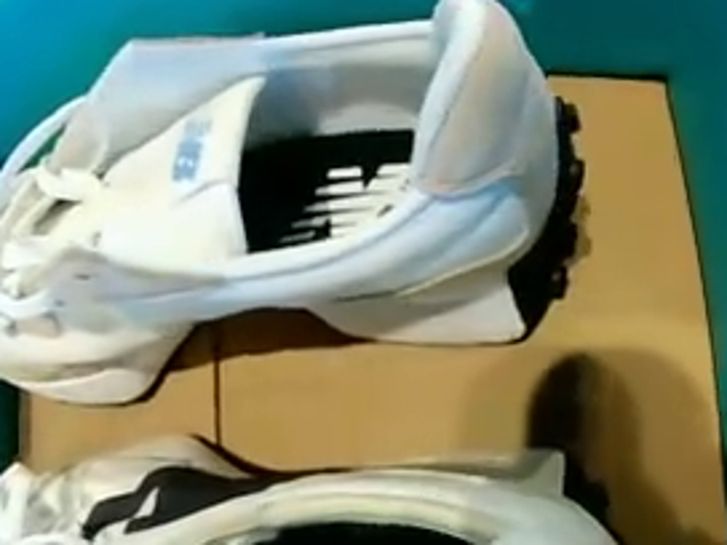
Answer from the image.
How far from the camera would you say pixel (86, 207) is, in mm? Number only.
190
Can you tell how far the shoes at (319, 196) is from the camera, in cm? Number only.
20.5
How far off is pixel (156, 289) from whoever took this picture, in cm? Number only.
14.6
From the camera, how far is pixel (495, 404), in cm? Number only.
20.5
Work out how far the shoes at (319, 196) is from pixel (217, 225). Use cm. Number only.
6.0
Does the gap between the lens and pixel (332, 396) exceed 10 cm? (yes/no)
Yes.
